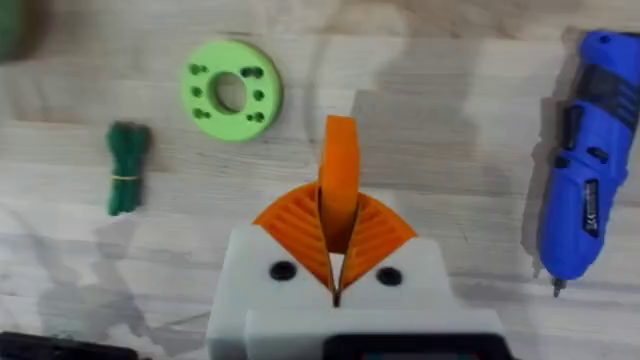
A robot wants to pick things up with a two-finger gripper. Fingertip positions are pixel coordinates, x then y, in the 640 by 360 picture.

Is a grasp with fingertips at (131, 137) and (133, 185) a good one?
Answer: No

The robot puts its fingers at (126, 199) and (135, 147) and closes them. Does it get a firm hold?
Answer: No

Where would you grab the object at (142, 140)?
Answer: [[108, 157], [157, 167]]

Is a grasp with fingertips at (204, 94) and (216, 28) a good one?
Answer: No

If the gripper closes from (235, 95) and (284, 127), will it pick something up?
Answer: Yes

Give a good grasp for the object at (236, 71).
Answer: [[214, 30], [234, 88]]

